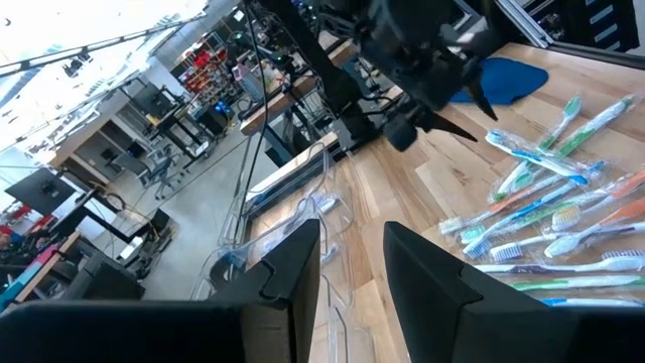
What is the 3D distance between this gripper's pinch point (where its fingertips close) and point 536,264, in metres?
0.31

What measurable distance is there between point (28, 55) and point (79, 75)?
22.73 inches

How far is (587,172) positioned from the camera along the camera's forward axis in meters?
0.37

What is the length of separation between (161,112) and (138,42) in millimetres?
1070

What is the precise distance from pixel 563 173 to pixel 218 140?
6000mm

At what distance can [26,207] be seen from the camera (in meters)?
3.24

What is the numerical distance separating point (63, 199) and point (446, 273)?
447.2 centimetres

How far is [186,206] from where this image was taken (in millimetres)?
4566

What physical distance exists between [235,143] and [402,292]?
17.528 feet

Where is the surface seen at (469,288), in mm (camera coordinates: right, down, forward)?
(28, 20, 63)

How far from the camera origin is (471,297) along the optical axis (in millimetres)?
60

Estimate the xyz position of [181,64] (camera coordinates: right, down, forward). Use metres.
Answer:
(-2.325, -1.960, 5.280)

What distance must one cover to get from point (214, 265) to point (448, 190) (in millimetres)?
486

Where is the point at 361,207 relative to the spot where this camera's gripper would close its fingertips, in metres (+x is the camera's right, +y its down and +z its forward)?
(0.058, 0.023, 0.494)

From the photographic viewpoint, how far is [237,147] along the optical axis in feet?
16.61

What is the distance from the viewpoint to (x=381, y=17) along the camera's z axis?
0.35 m

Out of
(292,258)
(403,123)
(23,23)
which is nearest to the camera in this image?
(292,258)

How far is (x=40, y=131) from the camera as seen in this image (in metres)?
4.56

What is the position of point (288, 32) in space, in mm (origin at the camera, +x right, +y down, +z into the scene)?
(-69, -290, 621)

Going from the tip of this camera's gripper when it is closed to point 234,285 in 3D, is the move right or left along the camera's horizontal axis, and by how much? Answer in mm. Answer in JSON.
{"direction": "left", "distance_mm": 28}

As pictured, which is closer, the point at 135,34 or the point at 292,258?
the point at 292,258

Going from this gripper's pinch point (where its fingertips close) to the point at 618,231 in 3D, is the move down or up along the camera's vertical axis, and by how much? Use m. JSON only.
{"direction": "down", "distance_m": 0.025}

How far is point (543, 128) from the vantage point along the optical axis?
461 mm

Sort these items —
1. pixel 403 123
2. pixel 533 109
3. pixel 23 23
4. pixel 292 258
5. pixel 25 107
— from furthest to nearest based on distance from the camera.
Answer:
pixel 25 107 > pixel 23 23 > pixel 533 109 > pixel 403 123 > pixel 292 258

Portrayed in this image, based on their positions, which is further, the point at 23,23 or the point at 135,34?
the point at 135,34

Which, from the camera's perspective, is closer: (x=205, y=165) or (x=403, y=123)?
(x=403, y=123)

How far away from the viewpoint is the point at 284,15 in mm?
604
